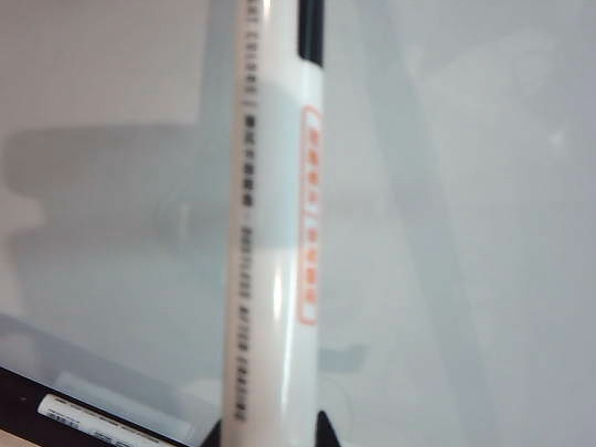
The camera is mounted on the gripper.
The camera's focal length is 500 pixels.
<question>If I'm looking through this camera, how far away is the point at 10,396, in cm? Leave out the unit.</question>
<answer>36.7</answer>
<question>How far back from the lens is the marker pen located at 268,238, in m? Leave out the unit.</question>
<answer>0.078</answer>
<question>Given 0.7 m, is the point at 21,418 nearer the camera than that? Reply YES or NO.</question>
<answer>YES</answer>
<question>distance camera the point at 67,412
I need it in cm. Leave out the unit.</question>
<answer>37.0</answer>
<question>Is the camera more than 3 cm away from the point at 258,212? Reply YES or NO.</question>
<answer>YES</answer>
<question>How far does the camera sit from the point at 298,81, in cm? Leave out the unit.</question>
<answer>8.0</answer>
